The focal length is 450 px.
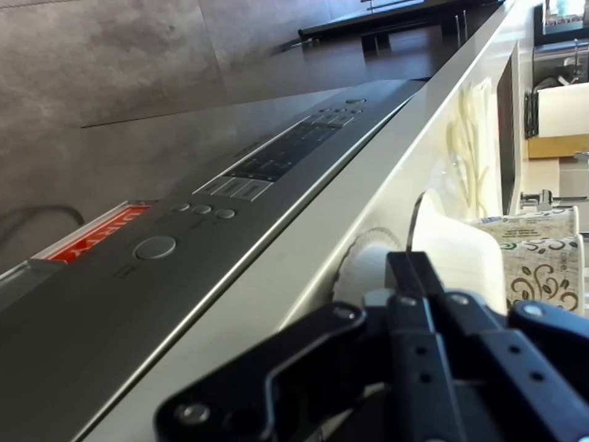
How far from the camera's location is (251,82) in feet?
4.95

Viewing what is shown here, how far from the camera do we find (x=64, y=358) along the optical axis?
0.19 m

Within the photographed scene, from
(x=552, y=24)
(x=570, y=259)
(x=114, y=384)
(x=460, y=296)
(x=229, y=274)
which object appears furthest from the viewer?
(x=552, y=24)

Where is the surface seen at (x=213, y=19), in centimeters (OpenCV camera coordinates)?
(-23.8, -59.8, 136.2)

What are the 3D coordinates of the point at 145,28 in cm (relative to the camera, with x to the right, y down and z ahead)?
(-36.8, -48.0, 115.9)

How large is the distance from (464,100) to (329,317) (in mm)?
450

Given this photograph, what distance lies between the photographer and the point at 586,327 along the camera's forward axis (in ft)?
0.35

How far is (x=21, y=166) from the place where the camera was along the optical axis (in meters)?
0.91

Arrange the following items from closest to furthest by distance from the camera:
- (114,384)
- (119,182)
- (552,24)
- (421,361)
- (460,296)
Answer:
(421,361) < (460,296) < (114,384) < (119,182) < (552,24)

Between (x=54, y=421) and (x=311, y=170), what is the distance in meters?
0.21

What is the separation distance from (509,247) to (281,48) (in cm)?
142.9

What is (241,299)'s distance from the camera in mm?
201

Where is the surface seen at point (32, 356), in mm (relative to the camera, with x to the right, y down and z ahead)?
(-106, 55, 191)

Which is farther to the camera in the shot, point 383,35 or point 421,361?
point 383,35

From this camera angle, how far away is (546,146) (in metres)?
1.61

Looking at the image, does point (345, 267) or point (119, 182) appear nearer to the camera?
point (345, 267)

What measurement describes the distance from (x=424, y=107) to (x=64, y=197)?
0.82 meters

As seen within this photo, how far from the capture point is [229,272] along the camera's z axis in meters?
0.22

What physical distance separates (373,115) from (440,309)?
33.0cm

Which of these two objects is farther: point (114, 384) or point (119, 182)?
point (119, 182)

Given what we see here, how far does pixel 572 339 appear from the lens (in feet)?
0.34

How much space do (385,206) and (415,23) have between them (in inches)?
43.28

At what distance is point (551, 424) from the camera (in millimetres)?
71
